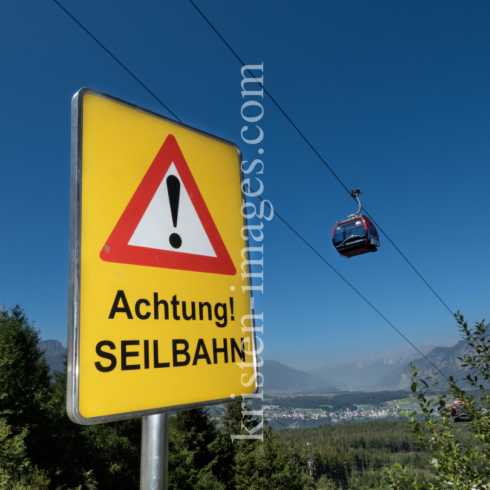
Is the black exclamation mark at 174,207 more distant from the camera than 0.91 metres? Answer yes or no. yes
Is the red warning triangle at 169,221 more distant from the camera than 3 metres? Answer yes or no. no
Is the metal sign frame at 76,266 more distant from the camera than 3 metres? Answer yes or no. no
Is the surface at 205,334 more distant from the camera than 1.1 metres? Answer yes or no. yes
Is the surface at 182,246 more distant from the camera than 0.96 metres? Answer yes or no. yes
